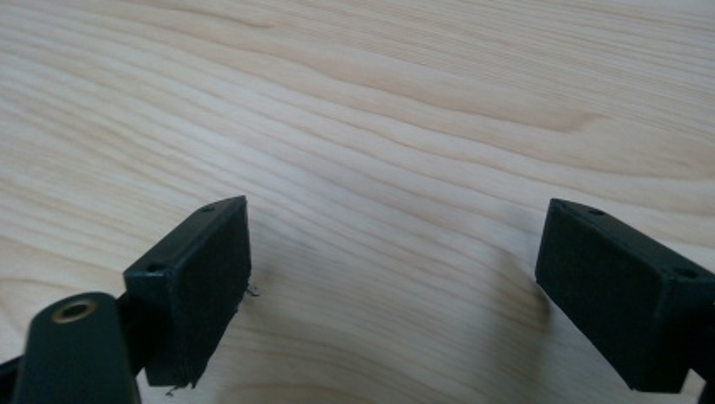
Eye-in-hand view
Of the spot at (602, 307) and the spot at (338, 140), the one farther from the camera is the spot at (338, 140).
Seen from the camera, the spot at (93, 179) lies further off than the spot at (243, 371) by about 1.1 inches.
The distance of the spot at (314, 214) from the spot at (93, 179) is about 3.0 inches.
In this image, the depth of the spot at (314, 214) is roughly 4.5 inches.
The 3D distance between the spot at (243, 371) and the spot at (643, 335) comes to 3.4 inches.
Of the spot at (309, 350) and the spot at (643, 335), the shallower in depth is the spot at (643, 335).
